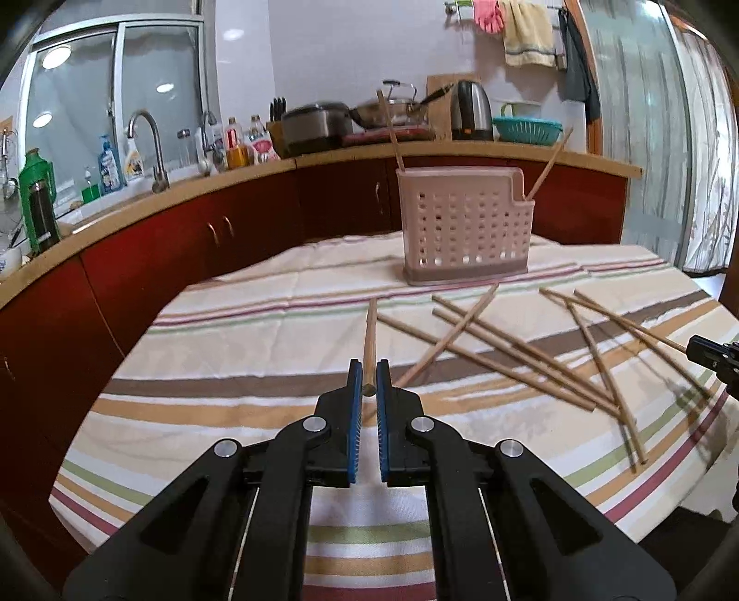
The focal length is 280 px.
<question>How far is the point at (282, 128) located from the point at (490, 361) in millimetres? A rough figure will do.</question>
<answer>The distance of the point at (282, 128) from the point at (490, 361) is about 1212 mm.</answer>
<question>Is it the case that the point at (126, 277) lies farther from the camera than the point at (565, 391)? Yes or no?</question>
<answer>Yes.</answer>
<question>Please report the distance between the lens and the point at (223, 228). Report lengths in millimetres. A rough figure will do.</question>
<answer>Along the camera's viewing axis, the point at (223, 228) is 720 mm out.</answer>
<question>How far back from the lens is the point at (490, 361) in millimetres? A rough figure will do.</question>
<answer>The scene depth at the point at (490, 361) is 233 mm.</answer>
